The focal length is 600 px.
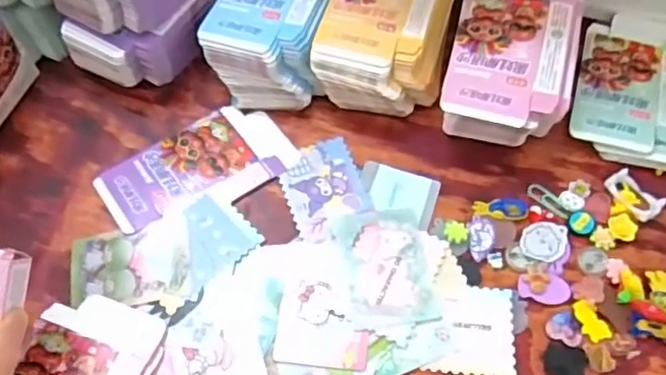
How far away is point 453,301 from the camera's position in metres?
0.427

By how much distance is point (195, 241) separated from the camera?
1.463 feet

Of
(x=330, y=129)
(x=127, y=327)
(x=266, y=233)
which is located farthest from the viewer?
(x=330, y=129)

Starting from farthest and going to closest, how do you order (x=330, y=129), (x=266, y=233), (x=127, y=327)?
(x=330, y=129) → (x=266, y=233) → (x=127, y=327)

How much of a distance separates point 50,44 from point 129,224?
19.5cm

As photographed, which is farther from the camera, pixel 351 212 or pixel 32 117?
pixel 32 117

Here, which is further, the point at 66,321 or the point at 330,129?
the point at 330,129

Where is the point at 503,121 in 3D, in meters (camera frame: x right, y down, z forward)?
(0.129, -0.050, 0.452)

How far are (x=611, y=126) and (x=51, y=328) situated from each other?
0.450 m

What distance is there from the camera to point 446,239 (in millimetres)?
449

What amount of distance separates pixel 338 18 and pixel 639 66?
0.263 m

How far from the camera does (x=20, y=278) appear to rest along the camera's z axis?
352mm

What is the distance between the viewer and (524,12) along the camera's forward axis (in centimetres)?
47.9

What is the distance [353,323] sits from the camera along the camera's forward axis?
16.42 inches

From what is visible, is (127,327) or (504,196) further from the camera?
(504,196)

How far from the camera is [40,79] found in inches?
20.76

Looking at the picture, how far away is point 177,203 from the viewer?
18.21 inches

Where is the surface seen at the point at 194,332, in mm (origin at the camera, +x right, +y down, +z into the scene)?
(-96, 101, 414)

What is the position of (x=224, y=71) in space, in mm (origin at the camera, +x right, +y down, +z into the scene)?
(-89, -95, 489)

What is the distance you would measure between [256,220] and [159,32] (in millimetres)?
174

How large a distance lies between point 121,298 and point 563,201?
0.343 m

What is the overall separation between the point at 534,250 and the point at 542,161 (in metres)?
0.082

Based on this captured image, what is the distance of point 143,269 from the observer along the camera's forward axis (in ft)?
1.432
